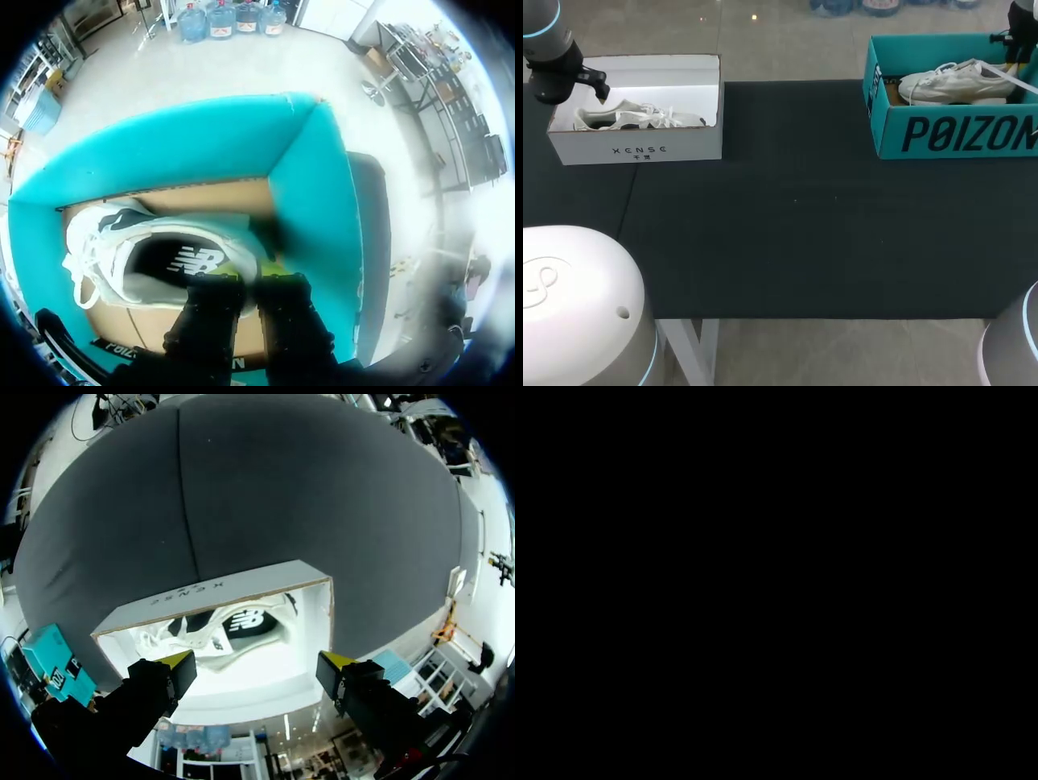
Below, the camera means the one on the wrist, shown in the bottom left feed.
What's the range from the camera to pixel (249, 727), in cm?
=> 187.4 cm
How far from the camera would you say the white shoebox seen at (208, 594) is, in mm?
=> 215 mm
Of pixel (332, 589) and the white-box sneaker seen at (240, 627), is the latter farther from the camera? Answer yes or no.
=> yes
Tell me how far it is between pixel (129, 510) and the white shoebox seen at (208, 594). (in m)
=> 0.211 m
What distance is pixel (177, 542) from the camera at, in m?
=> 0.242 m
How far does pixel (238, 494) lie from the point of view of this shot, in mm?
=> 229 mm
